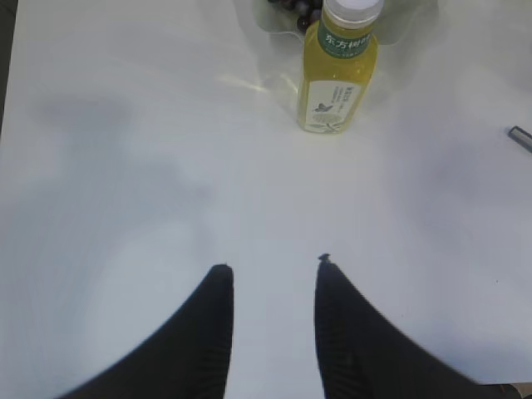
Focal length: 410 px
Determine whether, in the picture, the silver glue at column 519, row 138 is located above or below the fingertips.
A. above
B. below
A. above
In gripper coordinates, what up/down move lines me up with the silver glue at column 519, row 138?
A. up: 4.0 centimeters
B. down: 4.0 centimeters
B. down: 4.0 centimeters
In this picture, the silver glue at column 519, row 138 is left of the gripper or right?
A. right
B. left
A. right
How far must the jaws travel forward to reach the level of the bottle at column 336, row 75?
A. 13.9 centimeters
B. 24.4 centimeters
B. 24.4 centimeters
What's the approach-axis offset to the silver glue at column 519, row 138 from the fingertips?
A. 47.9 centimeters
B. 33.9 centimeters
B. 33.9 centimeters
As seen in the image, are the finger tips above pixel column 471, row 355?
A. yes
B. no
A. yes
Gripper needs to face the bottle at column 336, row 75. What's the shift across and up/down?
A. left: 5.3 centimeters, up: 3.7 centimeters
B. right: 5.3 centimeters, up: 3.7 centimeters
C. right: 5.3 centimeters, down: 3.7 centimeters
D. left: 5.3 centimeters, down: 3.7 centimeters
B. right: 5.3 centimeters, up: 3.7 centimeters
